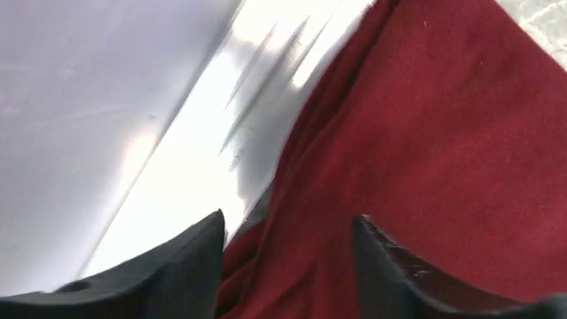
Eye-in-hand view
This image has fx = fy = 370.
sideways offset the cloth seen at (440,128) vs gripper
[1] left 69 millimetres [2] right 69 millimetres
2
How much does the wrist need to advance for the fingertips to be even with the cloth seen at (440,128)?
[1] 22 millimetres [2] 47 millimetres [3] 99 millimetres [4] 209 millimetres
2
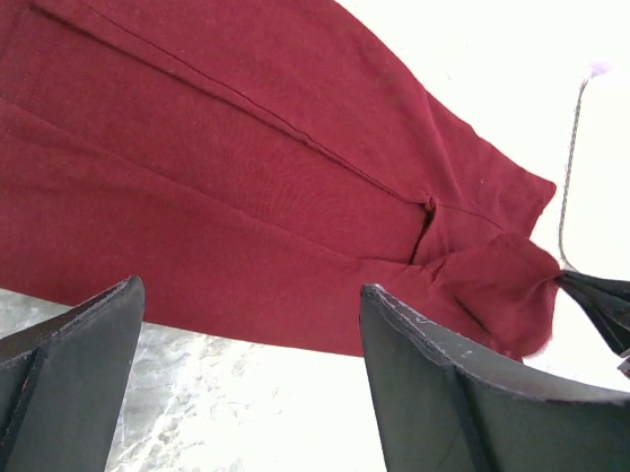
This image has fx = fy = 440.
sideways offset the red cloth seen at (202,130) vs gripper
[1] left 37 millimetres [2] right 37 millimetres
1
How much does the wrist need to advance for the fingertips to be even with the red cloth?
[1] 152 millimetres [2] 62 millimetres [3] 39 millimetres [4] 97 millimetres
1
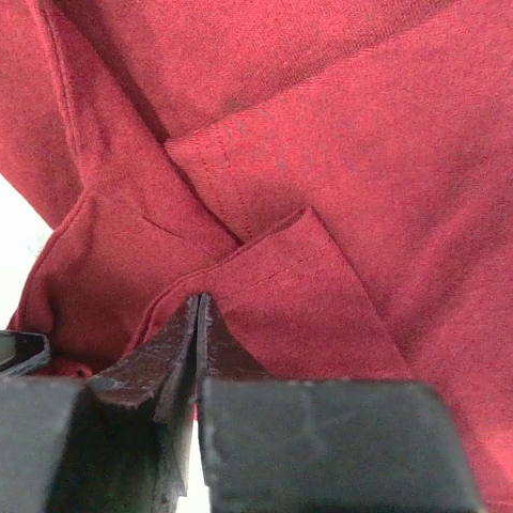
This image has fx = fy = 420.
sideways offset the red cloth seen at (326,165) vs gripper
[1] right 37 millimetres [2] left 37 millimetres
1
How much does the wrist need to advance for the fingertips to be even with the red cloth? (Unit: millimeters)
16 millimetres
